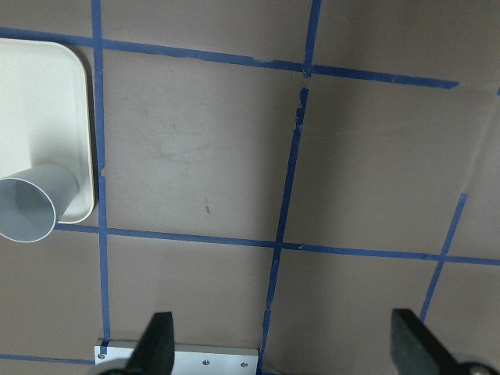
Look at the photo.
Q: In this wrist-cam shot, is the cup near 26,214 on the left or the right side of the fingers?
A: left
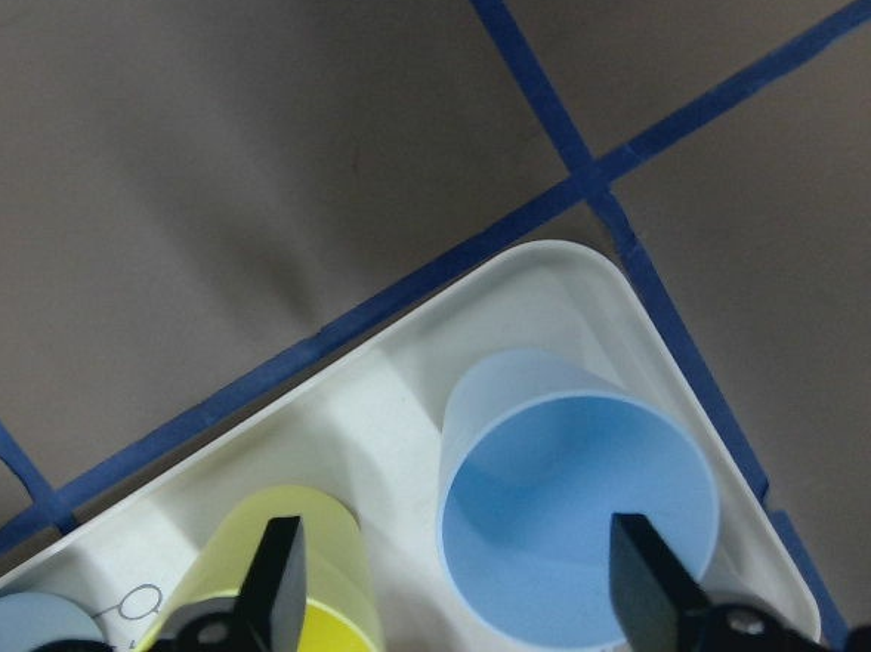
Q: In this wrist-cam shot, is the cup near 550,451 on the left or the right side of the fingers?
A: right
